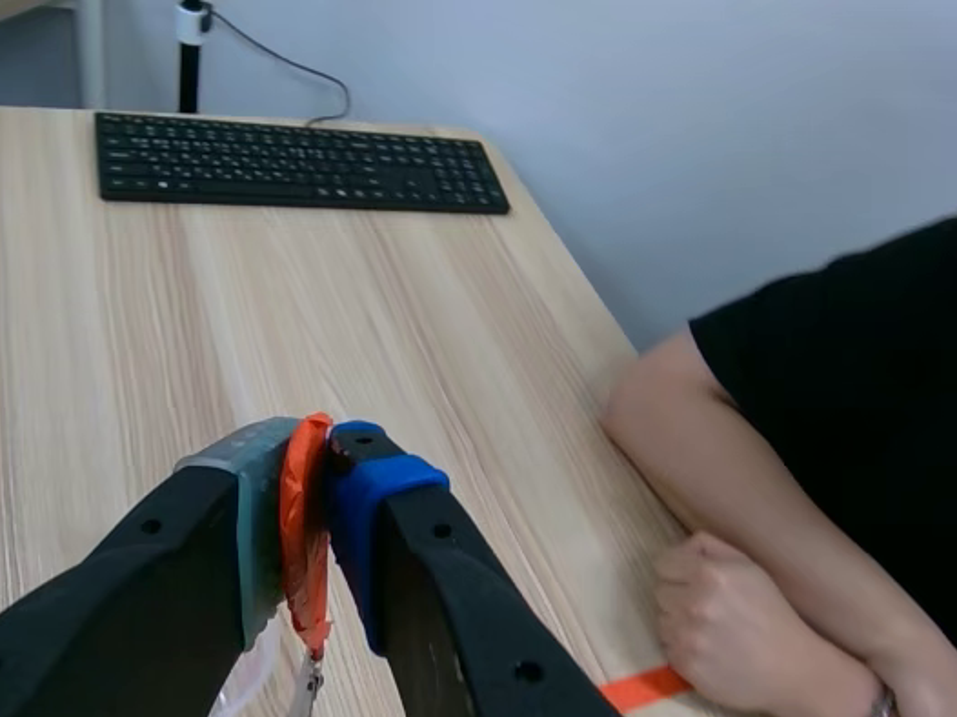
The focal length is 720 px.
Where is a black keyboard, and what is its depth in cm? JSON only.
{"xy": [164, 159], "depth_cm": 65.9}
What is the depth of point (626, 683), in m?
0.468
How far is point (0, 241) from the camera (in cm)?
56.9
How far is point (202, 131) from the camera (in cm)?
69.4
